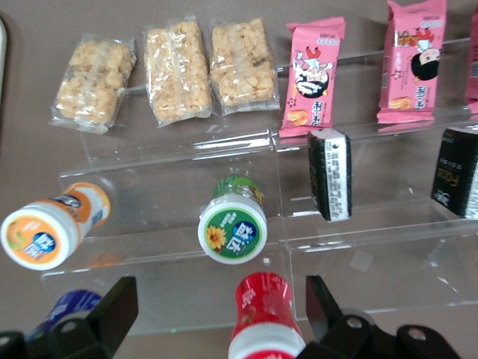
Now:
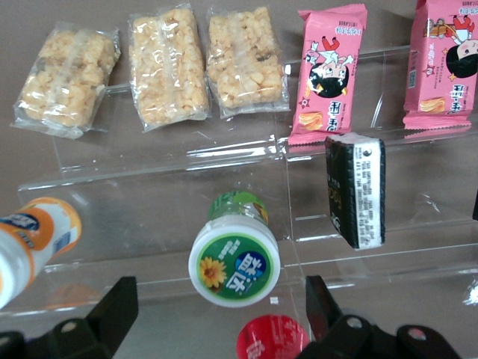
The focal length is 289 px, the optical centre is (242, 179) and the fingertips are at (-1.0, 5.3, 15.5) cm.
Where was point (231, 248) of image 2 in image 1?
[229, 218]
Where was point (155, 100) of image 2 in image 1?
[167, 101]
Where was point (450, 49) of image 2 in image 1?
[414, 56]
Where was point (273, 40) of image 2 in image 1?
[266, 48]
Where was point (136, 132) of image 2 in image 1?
[151, 127]
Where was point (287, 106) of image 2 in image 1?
[278, 105]
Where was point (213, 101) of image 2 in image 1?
[216, 100]
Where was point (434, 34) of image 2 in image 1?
[400, 44]
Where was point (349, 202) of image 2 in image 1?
[323, 184]
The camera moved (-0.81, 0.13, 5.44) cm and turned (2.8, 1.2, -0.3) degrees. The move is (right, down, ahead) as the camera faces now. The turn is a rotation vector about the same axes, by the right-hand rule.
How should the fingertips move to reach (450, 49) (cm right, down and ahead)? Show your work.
Same point in image 1: (414, 56)
Lens distortion: small
Without the rotation = (414, 56) rotated by (-2.8, -1.2, 0.3) degrees = (403, 75)
Parallax in x = 403 - 450 = -47 px
Pixels from centre = 403 - 242 = 161 px
Depth = (focal length × move right - pixels from centre × move ahead) / parallax = (289 × (-0.81) - 161 × 5.44) / (-47) = (-234.09 - 875.84) / (-47) = -1109.93 / (-47) = 23.6 cm
Right of the camera ≈ 17.3 cm
Down from the camera ≈ -10.8 cm
Offset = (right, down, depth) - fingertips = (17.3, -10.8, 23.6) - (-1.0, 5.3, 15.5) = (18.3, -16.1, 8.1) cm
If I closed now, would that point be between the fingertips? no
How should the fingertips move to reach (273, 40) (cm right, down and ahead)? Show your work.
Same point in image 1: (266, 48)
Lens distortion: small
Without the rotation = (266, 48) rotated by (-2.8, -1.2, 0.3) degrees = (260, 65)
Parallax in y = 65 - 40 = 25 px
Pixels from centre = 65 - 179 = -114 px
Depth = (focal length × move down - pixels from centre × move ahead) / parallax = (289 × 0.13 - (-114) × 5.44) / 25 = (37.57 - (-620.16)) / 25 = 657.73 / 25 = 26.3 cm
Right of the camera ≈ 2.9 cm
Down from the camera ≈ -12.8 cm
Offset = (right, down, depth) - fingertips = (2.9, -12.8, 26.3) - (-1.0, 5.3, 15.5) = (3.9, -18.1, 10.8) cm
If I closed now, would that point be between the fingertips? no
